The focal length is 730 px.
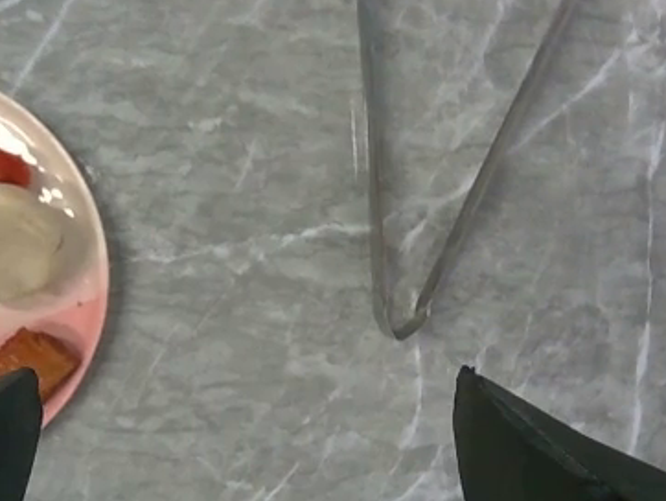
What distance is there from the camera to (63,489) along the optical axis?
14.09 inches

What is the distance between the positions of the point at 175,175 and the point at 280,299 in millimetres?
85

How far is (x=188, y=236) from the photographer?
0.38 m

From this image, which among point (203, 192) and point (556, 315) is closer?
point (203, 192)

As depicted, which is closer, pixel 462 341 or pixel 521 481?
pixel 521 481

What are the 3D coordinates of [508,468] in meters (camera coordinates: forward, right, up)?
(0.114, 0.027, -0.034)

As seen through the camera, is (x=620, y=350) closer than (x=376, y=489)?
No

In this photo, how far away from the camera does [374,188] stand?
15.41 inches

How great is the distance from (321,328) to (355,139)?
102 millimetres

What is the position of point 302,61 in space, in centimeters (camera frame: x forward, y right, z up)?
(38.9, -1.7, 9.9)

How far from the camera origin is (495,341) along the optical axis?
0.40 m

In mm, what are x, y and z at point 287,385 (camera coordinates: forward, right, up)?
(378, -24, -72)

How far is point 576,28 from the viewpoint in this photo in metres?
0.41

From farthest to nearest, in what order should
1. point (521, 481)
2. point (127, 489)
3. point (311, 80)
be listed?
point (311, 80), point (127, 489), point (521, 481)

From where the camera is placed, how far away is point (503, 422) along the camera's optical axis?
0.387ft

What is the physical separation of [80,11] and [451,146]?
0.682 feet

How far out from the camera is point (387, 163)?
393 mm

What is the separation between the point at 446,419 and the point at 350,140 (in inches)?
6.18

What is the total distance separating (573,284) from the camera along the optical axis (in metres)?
0.41

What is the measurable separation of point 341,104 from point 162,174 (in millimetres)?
101

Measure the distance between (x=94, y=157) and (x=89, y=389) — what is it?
12.1cm

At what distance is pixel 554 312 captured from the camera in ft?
1.32

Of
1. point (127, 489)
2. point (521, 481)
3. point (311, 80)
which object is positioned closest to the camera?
point (521, 481)
